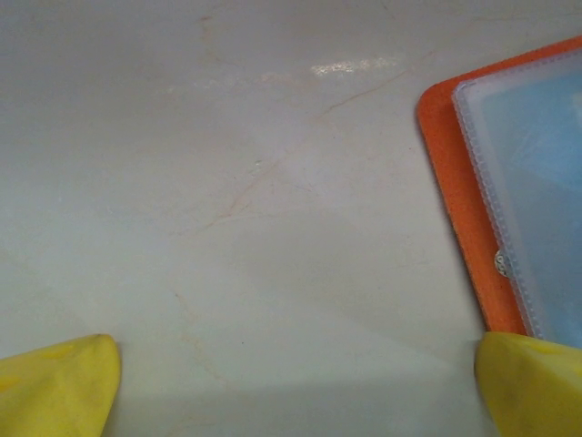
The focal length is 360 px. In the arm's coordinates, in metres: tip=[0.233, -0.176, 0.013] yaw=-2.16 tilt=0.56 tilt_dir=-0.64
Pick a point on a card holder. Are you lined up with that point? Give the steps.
Card holder: at (450, 173)
Spot straight below the gripper: (297, 350)
Error right in the image: about 0.042 m
Error up in the image: about 0.046 m
Image right, in the arm's axes = (cos(yaw), sin(yaw)) = (cos(-2.16), sin(-2.16)) = (-0.556, -0.831)
Image up, in the arm's axes = (-sin(yaw), cos(yaw)) = (0.831, -0.556)
Move = error right * image right + error up * image up = 0.042 * (-0.556, -0.831) + 0.046 * (0.831, -0.556) = (0.015, -0.060) m
Target = tip + move = (0.233, -0.176) + (0.015, -0.060) = (0.248, -0.236) m
Length of the move = sqrt(0.015^2 + (-0.060)^2) = 0.062 m
Lined up (within 0.02 m)? 0.062 >= 0.02, so no
